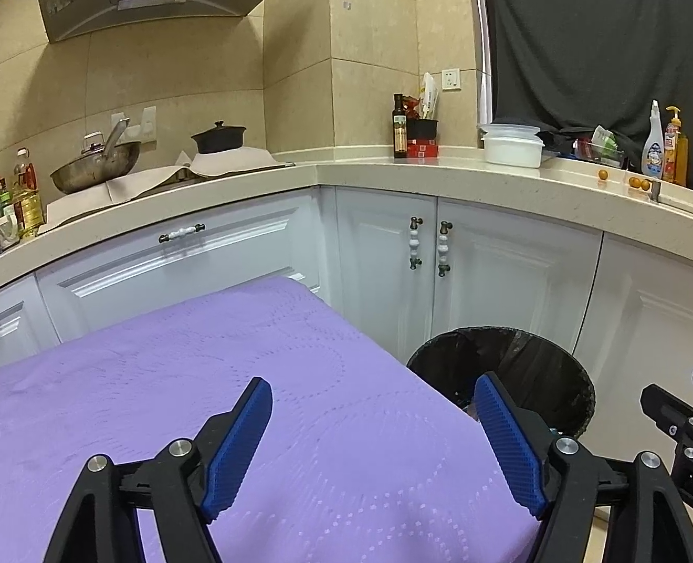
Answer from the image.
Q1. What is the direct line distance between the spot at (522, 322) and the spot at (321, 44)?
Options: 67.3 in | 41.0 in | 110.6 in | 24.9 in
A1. 41.0 in

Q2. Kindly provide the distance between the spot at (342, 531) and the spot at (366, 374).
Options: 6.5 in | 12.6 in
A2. 6.5 in

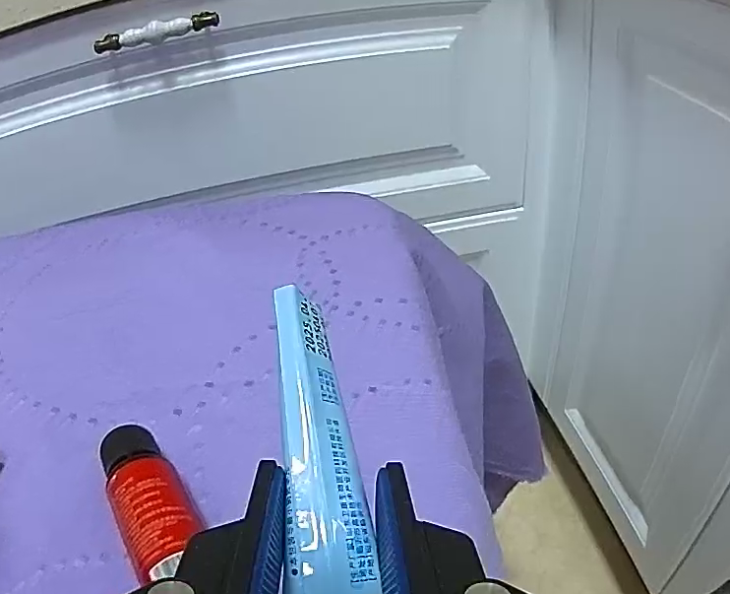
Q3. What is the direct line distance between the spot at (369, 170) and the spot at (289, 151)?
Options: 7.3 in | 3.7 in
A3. 3.7 in

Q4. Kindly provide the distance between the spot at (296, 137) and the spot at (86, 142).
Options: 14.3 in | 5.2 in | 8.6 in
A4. 8.6 in

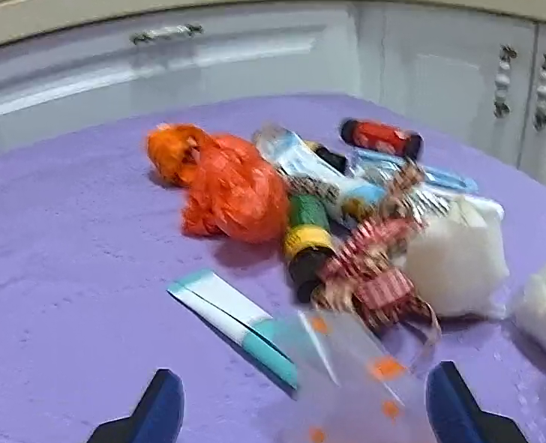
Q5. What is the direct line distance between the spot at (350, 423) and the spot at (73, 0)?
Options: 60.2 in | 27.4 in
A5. 27.4 in

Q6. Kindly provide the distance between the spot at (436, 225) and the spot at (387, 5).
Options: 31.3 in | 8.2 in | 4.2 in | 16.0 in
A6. 31.3 in

